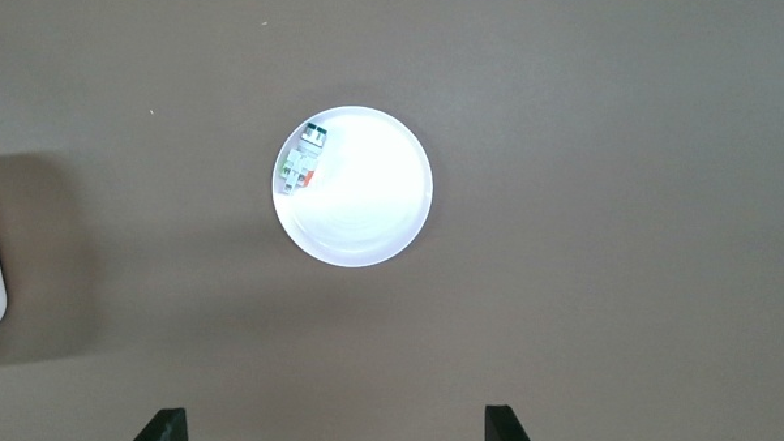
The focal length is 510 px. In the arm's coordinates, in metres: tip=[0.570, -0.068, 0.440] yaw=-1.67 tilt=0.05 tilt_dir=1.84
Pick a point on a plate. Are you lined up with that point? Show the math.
Plate: pixel (361, 210)
Where the gripper would land: (373, 234)
Error right in the picture ≈ -0.013 m
Error up in the picture ≈ 0.029 m
Picture right, in the arm's axes = (cos(yaw), sin(yaw)) = (cos(-1.67), sin(-1.67)) = (-0.099, -0.995)
Picture up, in the arm's axes = (-sin(yaw), cos(yaw)) = (0.995, -0.099)
Move = error right × picture right + error up × picture up = -0.013 × (-0.099, -0.995) + 0.029 × (0.995, -0.099) = (0.030, 0.010) m
Target = tip + move = (0.570, -0.068) + (0.030, 0.010) = (0.600, -0.058) m
Distance to move = √(0.030² + 0.010²) = 0.032 m
Lined up (within 0.02 m)? 0.032 ≥ 0.02, so no
